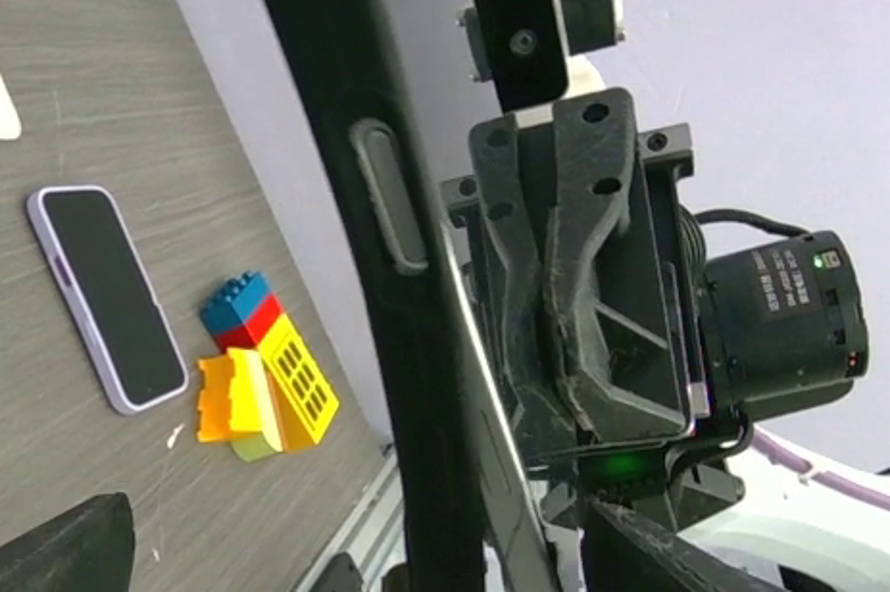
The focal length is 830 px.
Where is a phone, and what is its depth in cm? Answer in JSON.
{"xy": [89, 248], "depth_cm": 53.7}
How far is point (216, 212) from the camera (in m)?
0.71
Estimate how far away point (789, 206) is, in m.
0.70
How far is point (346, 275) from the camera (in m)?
0.83
